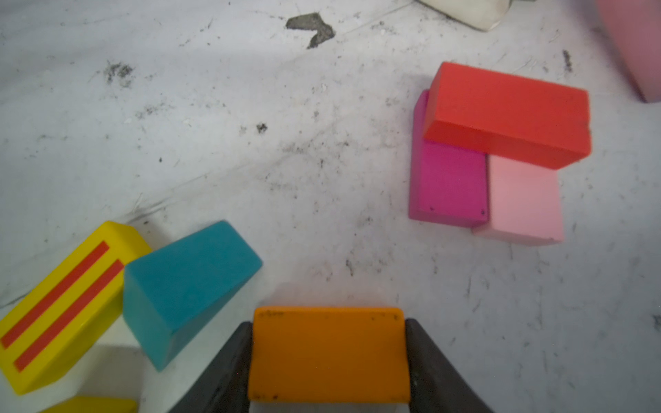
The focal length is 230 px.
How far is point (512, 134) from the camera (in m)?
0.092
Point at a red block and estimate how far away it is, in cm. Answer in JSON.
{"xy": [508, 114], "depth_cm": 9.5}
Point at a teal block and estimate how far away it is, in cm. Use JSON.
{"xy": [186, 286], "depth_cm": 8.7}
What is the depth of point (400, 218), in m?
0.113
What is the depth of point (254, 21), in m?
0.151
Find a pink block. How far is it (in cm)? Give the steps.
Pixel: (522, 200)
Endpoints: (489, 195), (561, 210)
Span in the image = sqrt((561 - 489)**2 + (210 - 195)**2) = 74 px
Actual span ~ 3.0 cm
Depth = focal length * actual span / span in the image = 230 * 3.0 / 74 = 9.3 cm
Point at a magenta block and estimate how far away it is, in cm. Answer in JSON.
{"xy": [447, 182], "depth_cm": 10.2}
